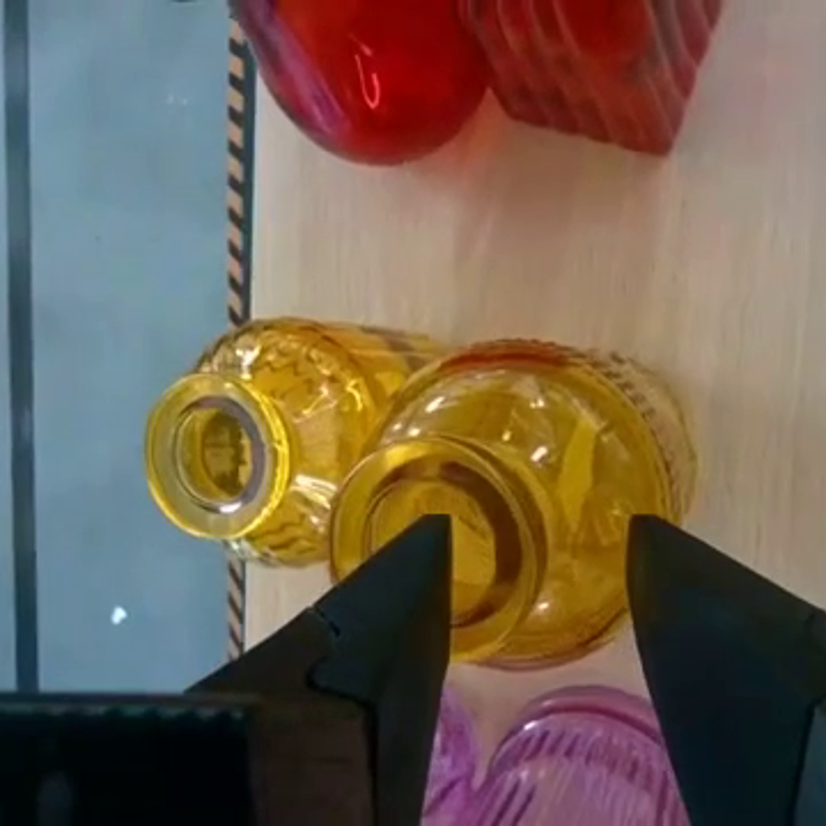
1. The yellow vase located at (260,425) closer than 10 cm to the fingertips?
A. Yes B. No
A
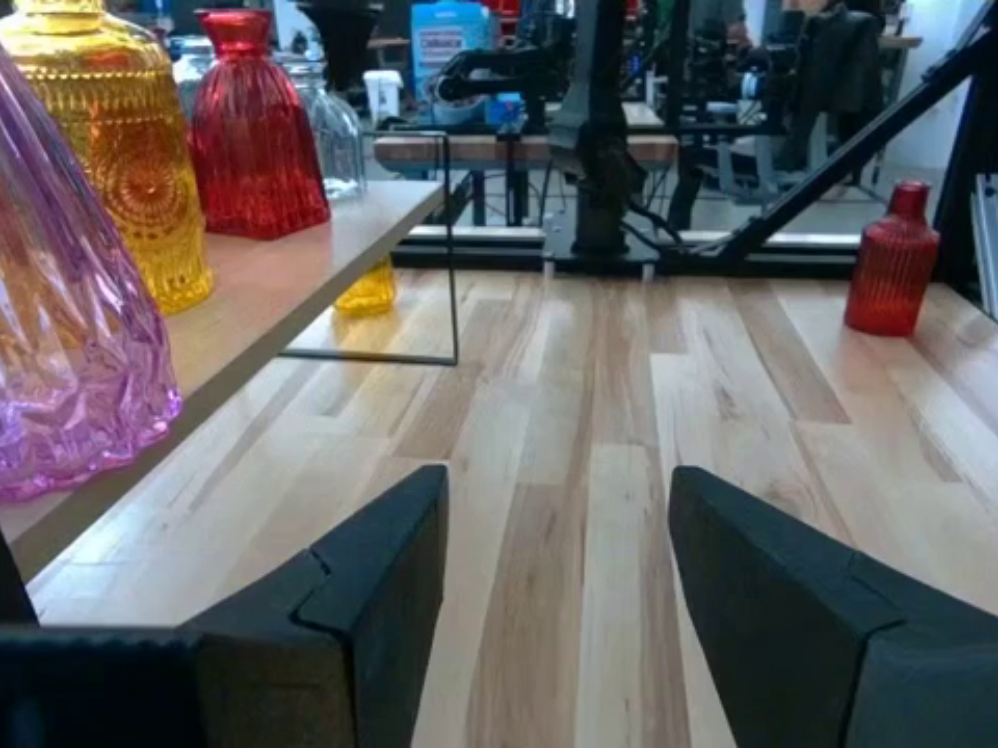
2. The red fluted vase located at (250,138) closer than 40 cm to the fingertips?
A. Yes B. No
A
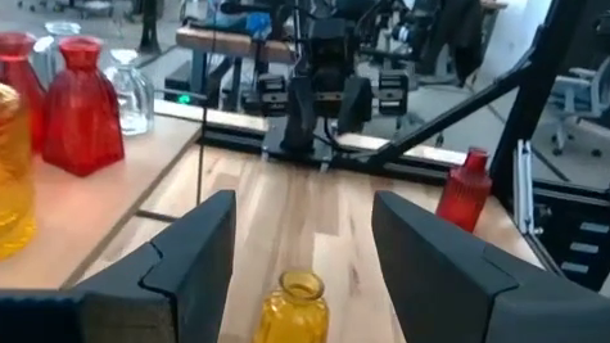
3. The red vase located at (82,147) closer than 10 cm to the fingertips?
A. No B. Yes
A
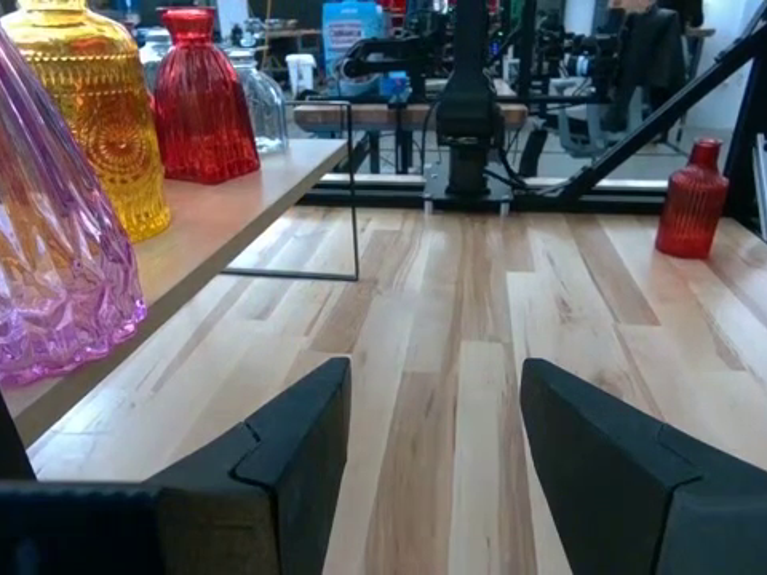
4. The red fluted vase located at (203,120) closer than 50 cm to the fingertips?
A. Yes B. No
A
